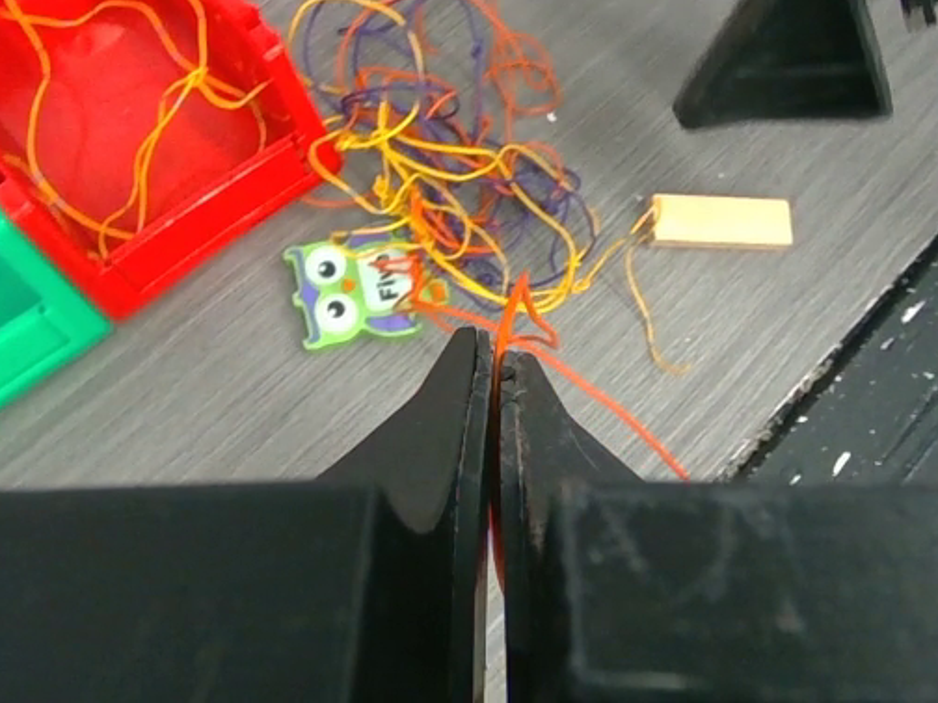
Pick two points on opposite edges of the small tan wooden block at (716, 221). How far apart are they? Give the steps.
Physical span ≈ 7.5 cm
Endpoints: (653, 219), (791, 225)
Span in pixels = √((791 − 653)² + (225 − 219)²) = 138 px
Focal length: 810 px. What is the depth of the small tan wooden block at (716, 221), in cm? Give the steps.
Depth = focal length × physical span ÷ span in pixels = 810 × 7.5 ÷ 138 = 44.0 cm
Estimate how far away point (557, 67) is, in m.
0.433
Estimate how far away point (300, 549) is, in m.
0.032
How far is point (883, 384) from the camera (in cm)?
42.2
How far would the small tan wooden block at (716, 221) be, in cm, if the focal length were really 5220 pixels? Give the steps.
Depth = focal length × physical span ÷ span in pixels = 5220 × 7.5 ÷ 138 = 283.7 cm
